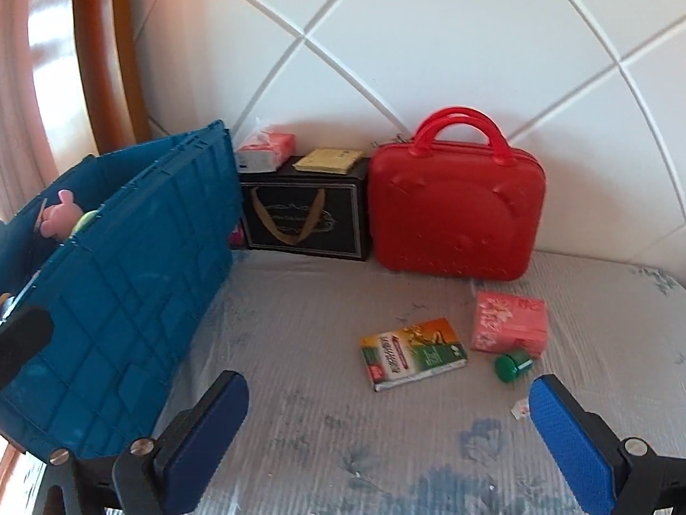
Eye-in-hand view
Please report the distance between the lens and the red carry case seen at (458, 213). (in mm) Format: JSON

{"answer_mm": 517}

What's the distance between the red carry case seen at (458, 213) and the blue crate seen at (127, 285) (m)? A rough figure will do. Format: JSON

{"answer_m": 0.47}

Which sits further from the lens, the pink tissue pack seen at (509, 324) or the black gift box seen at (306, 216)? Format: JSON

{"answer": "black gift box"}

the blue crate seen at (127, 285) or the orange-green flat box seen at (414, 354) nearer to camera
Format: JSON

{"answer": "blue crate"}

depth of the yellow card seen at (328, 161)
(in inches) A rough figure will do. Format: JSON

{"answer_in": 24}

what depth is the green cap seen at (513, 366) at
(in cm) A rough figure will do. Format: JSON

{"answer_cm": 44}

